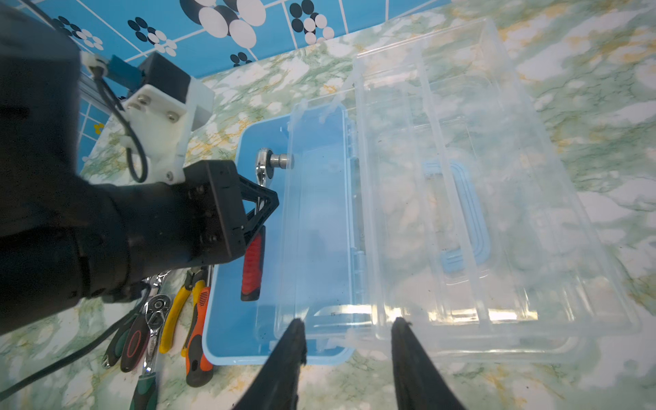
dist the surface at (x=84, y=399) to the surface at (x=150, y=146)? 38.5 cm.
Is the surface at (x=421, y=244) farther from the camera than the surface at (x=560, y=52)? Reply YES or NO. NO.
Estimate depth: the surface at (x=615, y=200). 23.2 cm.
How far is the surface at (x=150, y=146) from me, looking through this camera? 16.7 cm.
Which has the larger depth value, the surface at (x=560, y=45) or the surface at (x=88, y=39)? The surface at (x=88, y=39).
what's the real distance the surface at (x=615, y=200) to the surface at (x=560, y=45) 22.1 cm.
